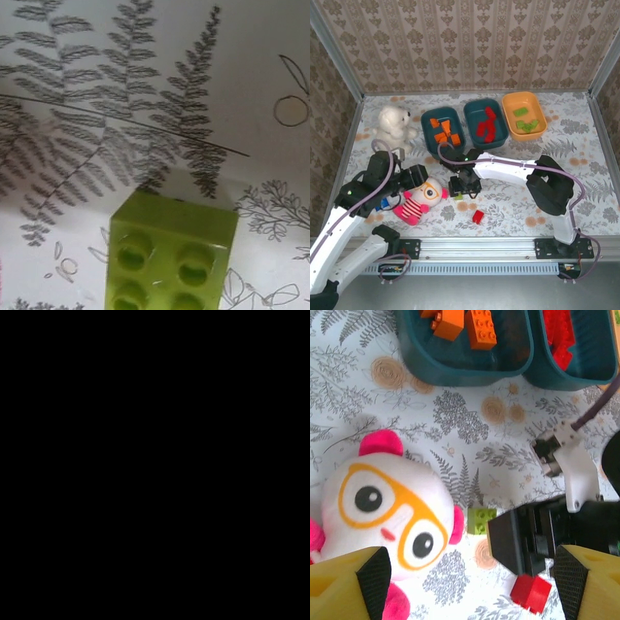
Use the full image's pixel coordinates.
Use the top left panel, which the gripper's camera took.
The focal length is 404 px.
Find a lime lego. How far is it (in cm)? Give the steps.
Position in the image: (173, 276)
Endpoints: (108, 250), (224, 277)
Span in the image = √((224 - 108)² + (277 - 250)²) = 119 px
Physical span ≈ 3.1 cm
Depth = focal length · physical span / span in the image = 404 · 3.1 / 119 = 10.5 cm
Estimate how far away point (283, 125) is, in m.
0.103
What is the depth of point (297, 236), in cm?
11.5
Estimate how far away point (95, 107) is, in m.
0.111
